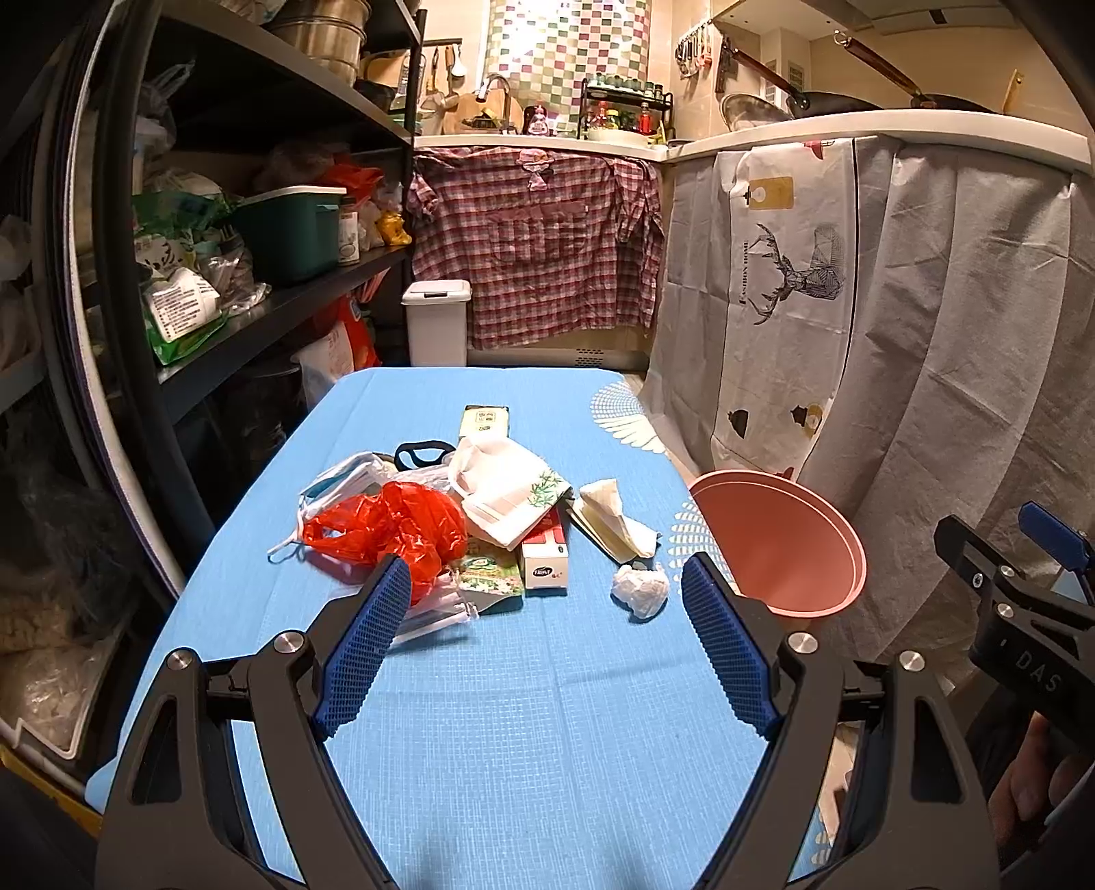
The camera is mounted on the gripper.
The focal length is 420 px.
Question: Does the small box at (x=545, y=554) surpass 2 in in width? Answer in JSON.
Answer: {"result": false}

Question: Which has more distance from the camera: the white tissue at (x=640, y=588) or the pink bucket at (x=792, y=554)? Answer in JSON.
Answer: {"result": "pink bucket"}

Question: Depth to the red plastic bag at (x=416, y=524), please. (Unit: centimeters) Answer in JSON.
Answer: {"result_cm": 26.1}

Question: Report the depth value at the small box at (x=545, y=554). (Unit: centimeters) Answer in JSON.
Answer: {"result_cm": 30.9}

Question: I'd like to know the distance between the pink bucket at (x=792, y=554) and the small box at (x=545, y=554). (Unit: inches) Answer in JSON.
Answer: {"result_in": 16.2}

